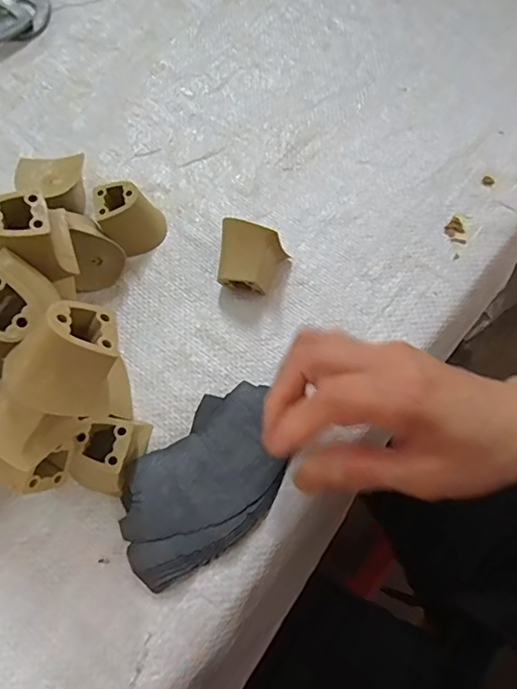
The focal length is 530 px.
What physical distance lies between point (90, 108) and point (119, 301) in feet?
0.593

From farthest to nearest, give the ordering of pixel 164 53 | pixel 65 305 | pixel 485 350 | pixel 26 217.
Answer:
pixel 485 350 → pixel 164 53 → pixel 26 217 → pixel 65 305

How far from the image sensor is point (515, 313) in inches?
45.71

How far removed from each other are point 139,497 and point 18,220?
0.514 ft

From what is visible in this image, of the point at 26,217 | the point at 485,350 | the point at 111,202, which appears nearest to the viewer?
the point at 26,217

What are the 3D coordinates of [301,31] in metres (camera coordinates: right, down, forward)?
(0.037, -0.271, 0.454)

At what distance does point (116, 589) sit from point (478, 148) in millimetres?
385

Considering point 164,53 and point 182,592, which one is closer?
point 182,592

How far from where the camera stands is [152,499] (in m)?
0.287

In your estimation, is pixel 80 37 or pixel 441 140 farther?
pixel 80 37

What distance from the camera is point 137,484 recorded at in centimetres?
29.0

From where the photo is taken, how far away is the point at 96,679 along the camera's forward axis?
0.872 ft

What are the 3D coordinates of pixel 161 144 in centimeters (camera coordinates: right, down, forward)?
(-7.5, -15.4, 40.5)

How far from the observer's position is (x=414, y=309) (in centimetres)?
34.8

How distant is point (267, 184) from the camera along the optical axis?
1.274ft

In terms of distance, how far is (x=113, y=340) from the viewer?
9.01 inches

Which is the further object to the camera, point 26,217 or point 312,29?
point 312,29

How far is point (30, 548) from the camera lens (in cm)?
29.2

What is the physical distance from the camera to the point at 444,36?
0.443 metres

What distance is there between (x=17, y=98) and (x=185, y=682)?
43.0 centimetres

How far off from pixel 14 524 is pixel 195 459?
10.8 cm

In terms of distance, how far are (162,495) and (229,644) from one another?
85mm

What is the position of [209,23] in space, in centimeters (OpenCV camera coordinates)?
(-4.3, -27.8, 45.2)
